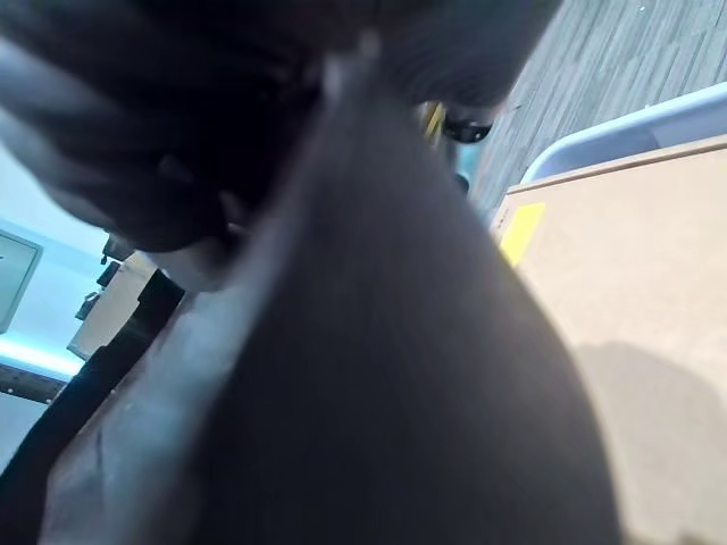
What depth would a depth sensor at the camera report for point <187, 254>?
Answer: 0.071 m
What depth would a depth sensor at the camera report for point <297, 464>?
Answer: 0.068 m
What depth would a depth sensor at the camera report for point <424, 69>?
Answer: 0.063 m
